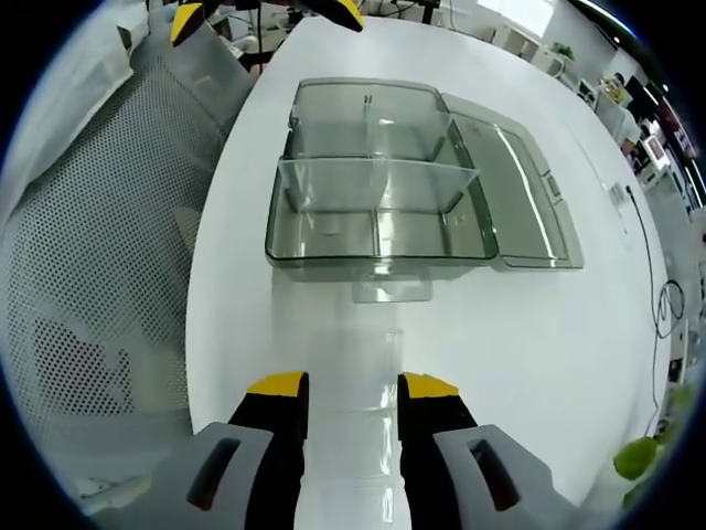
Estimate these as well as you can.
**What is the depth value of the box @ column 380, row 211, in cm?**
16.0 centimeters

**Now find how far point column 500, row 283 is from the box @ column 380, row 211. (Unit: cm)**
10.5 centimeters

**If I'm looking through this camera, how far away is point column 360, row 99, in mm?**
165 millimeters

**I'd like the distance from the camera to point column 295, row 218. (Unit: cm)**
15.5 centimeters

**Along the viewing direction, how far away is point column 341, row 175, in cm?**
12.5 centimeters

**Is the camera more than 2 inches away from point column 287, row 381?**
Yep

